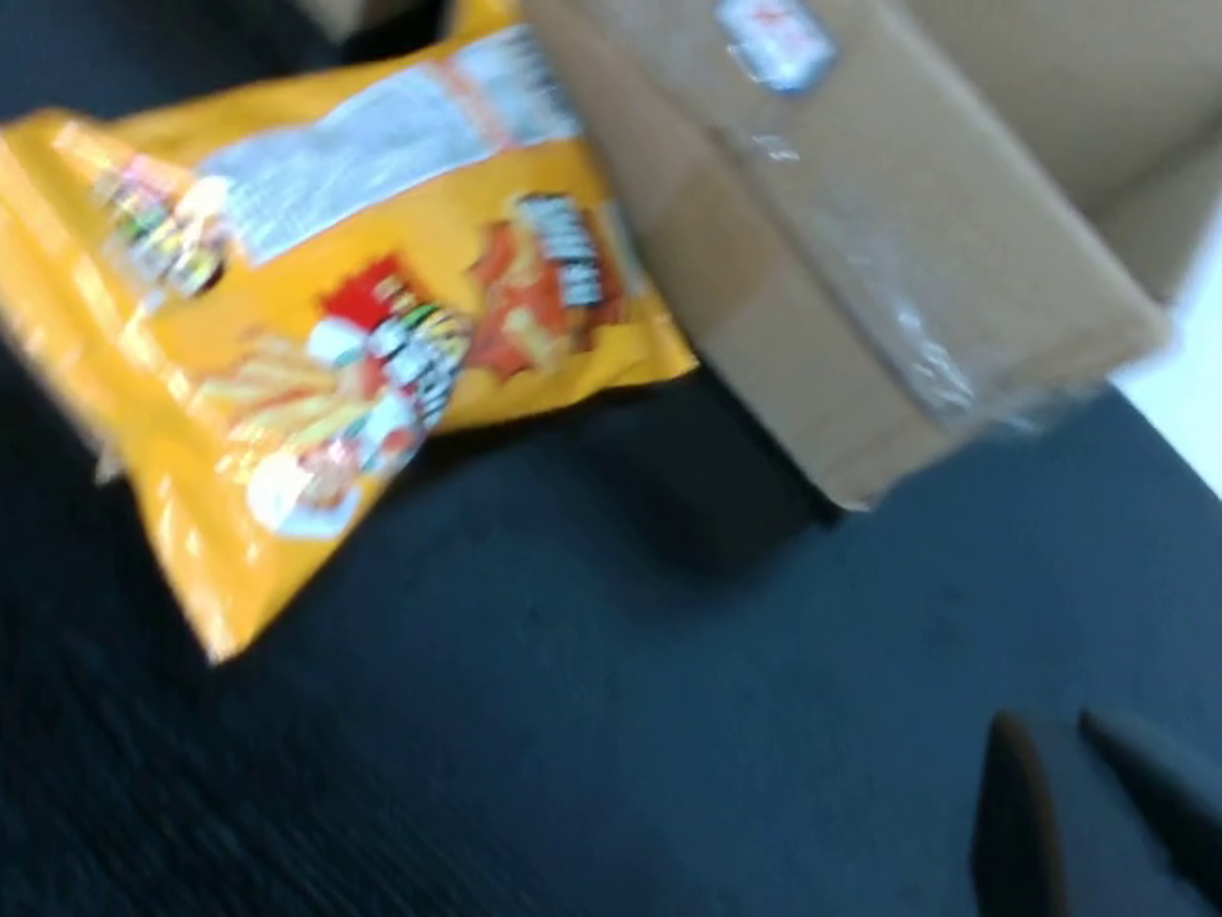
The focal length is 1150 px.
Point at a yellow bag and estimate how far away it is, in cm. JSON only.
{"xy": [277, 281], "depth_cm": 36.2}
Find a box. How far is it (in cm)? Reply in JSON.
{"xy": [913, 218], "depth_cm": 40.2}
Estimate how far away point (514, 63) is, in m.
0.451
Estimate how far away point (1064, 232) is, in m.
0.372
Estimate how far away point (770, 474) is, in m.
0.520
